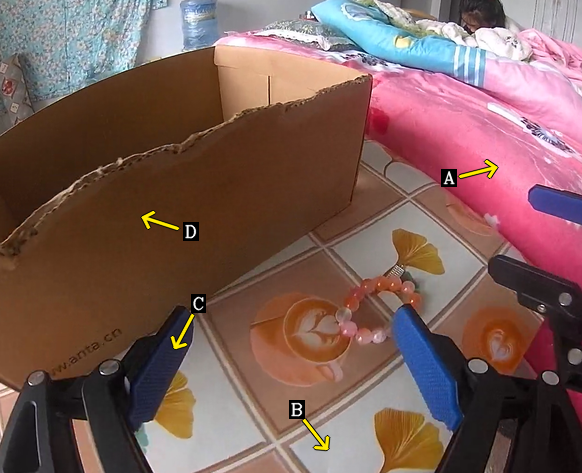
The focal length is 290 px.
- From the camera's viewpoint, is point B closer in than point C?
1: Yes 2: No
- 2
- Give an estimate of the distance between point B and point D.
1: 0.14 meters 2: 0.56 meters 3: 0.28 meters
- 1
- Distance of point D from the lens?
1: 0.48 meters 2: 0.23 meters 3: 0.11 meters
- 3
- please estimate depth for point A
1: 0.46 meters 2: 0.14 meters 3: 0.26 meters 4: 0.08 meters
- 3
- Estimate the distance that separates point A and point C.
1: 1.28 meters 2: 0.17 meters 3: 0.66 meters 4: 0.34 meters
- 4
